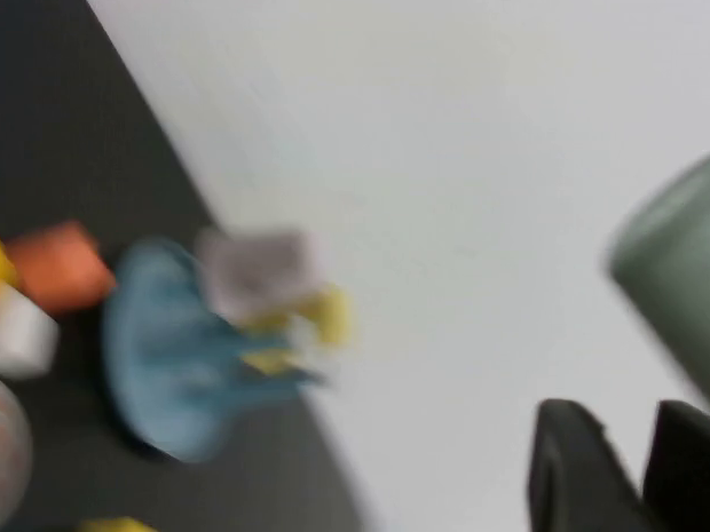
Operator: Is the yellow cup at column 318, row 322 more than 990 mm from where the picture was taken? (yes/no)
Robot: No.
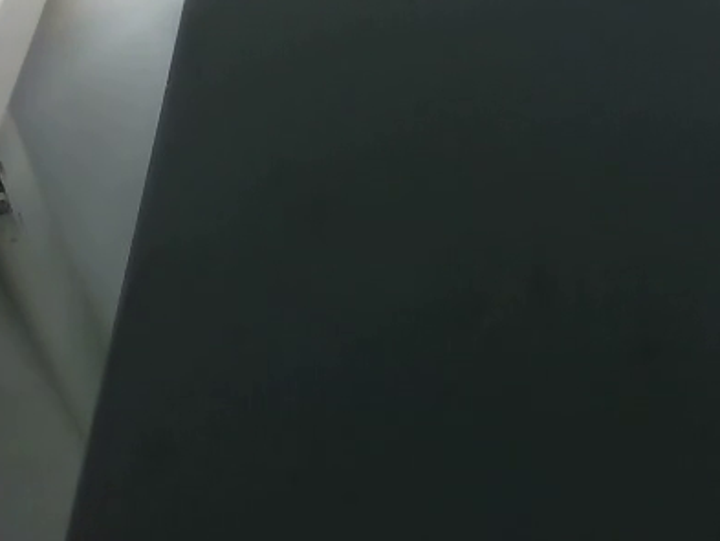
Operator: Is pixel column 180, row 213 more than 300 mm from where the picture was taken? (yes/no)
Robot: Yes.
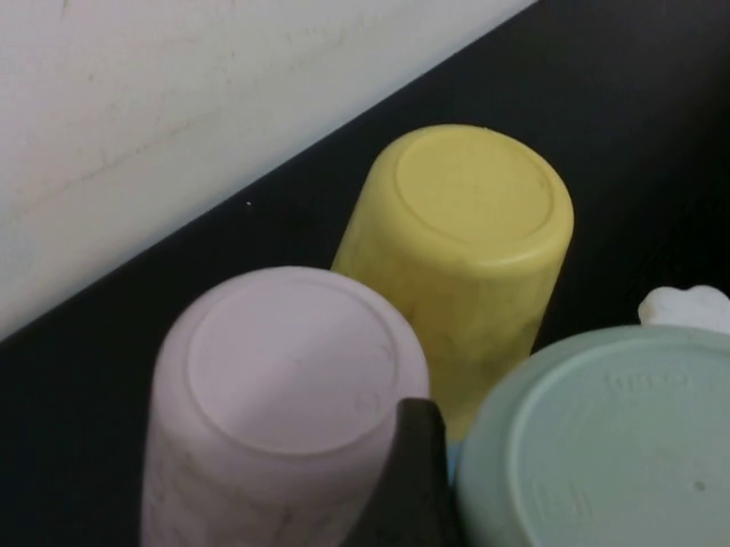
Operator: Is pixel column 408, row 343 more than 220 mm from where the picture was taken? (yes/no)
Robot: No.
